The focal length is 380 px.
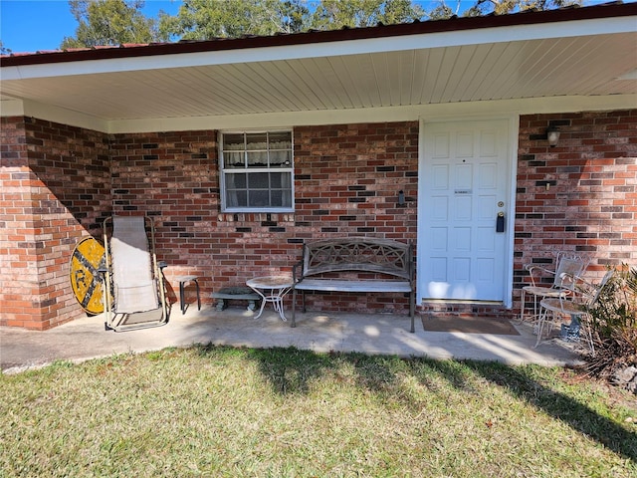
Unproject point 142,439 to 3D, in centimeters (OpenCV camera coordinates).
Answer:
(-117, 133, 253)

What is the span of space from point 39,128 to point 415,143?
448 cm

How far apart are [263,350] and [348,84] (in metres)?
2.82

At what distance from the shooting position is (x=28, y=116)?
4.25 meters

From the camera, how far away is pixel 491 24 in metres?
2.73

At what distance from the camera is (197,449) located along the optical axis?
7.98 feet

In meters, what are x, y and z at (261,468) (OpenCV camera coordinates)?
(-0.34, 1.36, 2.26)

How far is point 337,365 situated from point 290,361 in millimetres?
453

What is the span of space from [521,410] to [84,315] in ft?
16.9

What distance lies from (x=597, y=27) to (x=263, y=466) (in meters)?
3.64

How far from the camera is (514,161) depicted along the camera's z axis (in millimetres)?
4617

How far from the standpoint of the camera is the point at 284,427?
2635 mm

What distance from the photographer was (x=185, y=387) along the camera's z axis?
124 inches

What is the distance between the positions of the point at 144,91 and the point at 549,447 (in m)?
4.65

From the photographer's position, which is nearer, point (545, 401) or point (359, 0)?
point (545, 401)

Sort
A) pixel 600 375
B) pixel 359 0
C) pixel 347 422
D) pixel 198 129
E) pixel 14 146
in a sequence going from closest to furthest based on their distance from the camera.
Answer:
pixel 347 422
pixel 600 375
pixel 14 146
pixel 198 129
pixel 359 0

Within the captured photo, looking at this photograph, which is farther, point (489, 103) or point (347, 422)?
point (489, 103)

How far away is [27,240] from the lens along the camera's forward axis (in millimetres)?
4348

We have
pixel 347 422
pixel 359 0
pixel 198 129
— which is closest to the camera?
pixel 347 422

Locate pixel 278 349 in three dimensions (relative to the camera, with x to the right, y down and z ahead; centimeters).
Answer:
(-41, 112, 388)

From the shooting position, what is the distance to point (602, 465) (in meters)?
2.24

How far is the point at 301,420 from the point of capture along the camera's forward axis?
2.71m

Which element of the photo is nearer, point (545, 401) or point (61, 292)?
point (545, 401)
